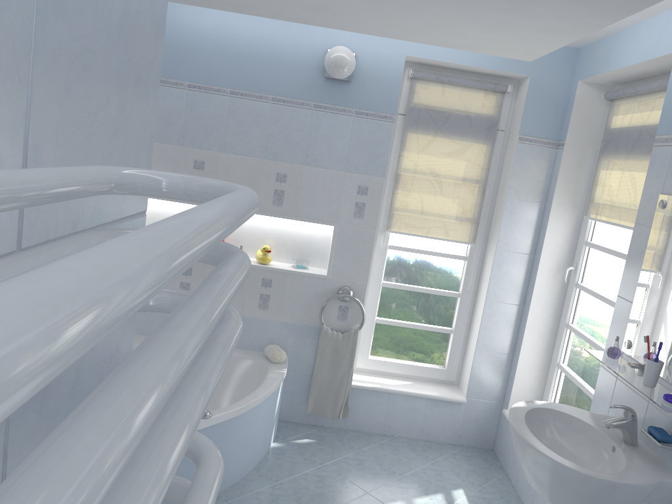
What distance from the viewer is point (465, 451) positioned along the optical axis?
380 cm

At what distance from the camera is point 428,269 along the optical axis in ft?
12.7

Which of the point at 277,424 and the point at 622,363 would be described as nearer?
the point at 622,363

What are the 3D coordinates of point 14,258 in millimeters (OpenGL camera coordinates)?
(-146, -3, -264)

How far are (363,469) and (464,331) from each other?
3.80 feet

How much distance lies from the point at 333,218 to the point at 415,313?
0.89 meters

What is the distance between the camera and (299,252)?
3840 millimetres

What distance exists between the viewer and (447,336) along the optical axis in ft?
13.0

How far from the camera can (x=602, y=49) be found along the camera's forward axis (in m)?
3.15

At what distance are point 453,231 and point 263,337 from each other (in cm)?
141

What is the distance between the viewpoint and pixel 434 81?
3.65 meters

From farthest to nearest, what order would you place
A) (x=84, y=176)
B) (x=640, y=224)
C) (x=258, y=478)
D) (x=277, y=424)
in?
(x=277, y=424) > (x=258, y=478) > (x=640, y=224) > (x=84, y=176)

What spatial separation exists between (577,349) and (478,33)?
6.12 ft

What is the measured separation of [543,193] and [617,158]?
53 centimetres

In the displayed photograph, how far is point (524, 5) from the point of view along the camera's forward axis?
2.14m

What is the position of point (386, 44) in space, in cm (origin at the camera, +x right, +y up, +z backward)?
(30, 123, -345)

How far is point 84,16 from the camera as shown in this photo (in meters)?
0.39

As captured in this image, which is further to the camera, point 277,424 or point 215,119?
point 277,424

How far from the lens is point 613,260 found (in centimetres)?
311

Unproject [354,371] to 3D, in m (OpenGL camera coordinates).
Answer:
(0.13, -0.82, -3.98)

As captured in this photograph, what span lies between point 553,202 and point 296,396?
202 centimetres

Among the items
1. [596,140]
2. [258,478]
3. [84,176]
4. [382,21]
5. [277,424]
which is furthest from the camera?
[277,424]

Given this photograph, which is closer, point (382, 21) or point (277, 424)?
point (382, 21)
